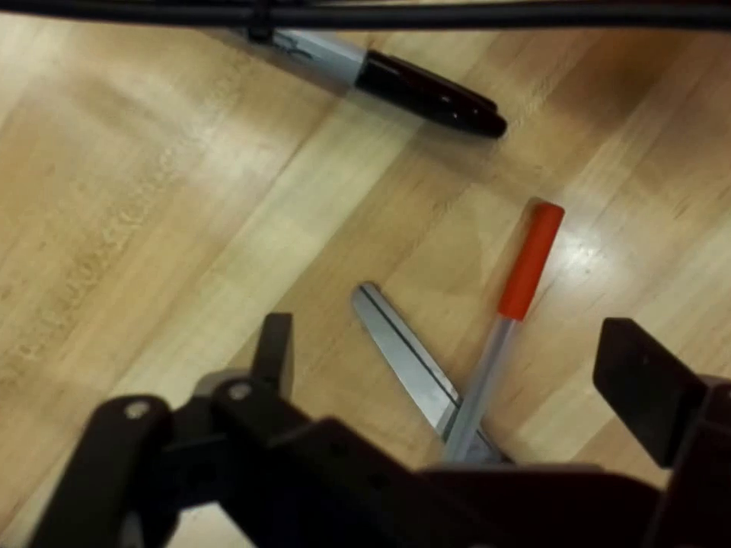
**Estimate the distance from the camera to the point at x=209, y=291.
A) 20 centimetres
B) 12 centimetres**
A

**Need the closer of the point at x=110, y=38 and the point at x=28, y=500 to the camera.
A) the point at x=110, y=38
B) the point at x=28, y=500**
A

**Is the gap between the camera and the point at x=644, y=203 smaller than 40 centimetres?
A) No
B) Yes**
B

